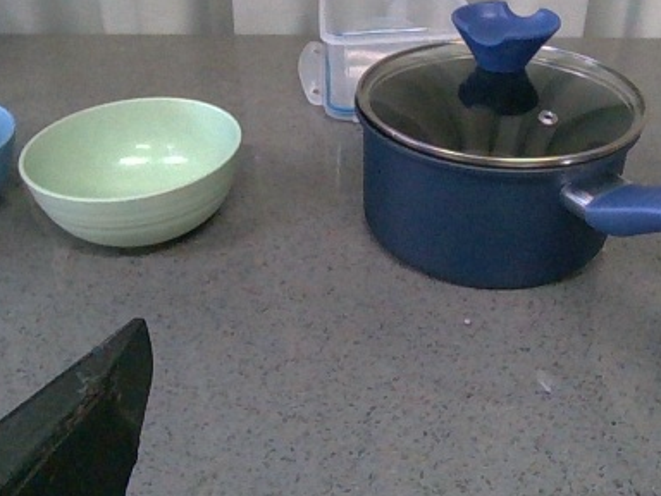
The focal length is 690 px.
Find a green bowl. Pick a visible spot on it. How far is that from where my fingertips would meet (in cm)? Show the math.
Where the fingertips would meet: at (419, 338), depth ≈ 10.0 cm
Green bowl: at (136, 171), depth ≈ 48.8 cm
Ahead = object depth − fingertip depth = 48.8 − 10.0 = 38.8 cm
Right of the fingertips ≈ -17.1 cm
Down from the fingertips ≈ -3.2 cm
Distance = √(ahead² + right² + down²) = √(38.8² + (-17.1)² + (-3.2)²) = 42.5 cm
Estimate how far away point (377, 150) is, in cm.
39.4
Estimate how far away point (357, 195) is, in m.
0.483
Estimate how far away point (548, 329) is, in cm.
36.9
